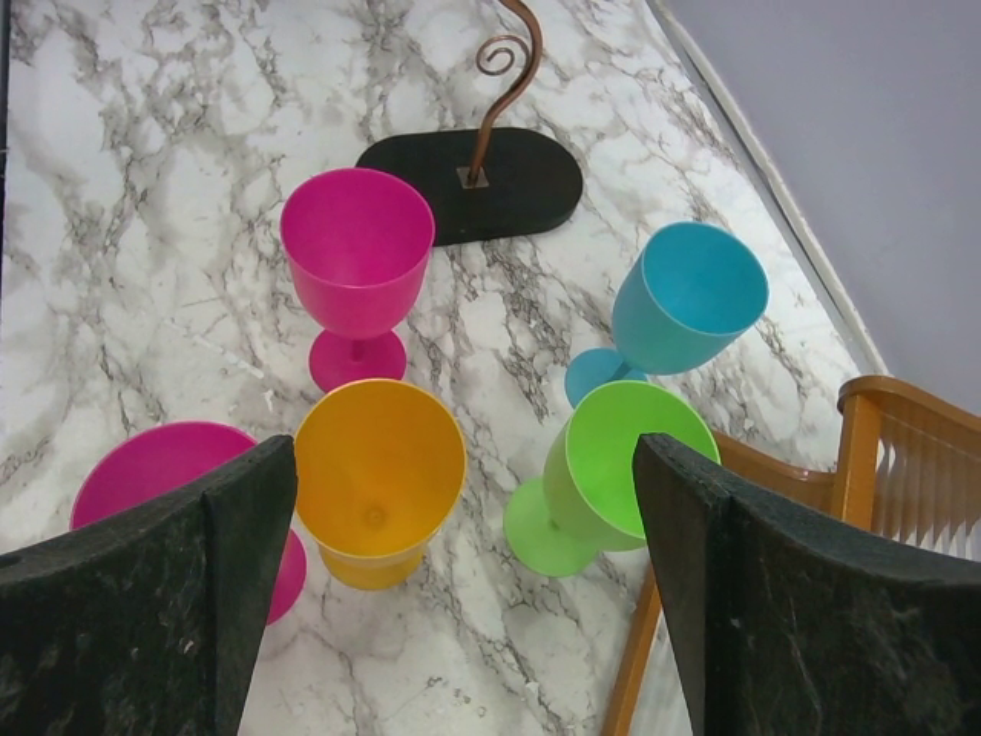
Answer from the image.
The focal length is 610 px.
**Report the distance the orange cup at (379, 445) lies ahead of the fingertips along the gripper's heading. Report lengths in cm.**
approximately 9.8 centimeters

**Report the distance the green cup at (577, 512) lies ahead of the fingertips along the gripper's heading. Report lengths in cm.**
approximately 5.7 centimeters

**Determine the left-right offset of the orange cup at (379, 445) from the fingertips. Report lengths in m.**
left by 0.054 meters

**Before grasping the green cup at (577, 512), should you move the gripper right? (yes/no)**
yes

